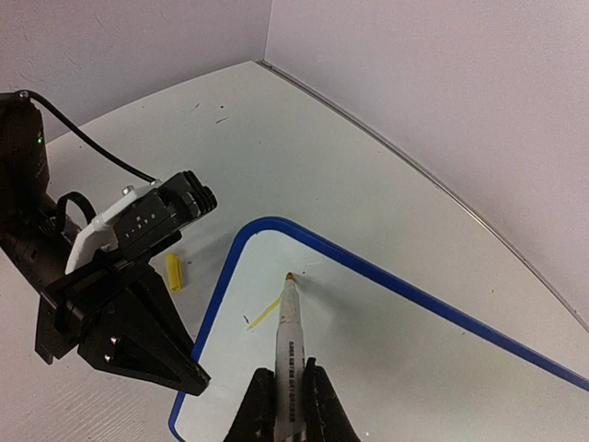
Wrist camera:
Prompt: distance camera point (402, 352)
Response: 13.7 centimetres

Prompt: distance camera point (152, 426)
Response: 22.8 centimetres

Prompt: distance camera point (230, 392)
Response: 17.4 centimetres

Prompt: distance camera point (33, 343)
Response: 24.2 centimetres

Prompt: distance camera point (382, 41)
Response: 45.4 centimetres

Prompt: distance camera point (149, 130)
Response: 45.6 centimetres

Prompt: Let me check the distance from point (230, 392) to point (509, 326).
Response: 37.8 centimetres

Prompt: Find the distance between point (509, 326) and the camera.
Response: 34.2 centimetres

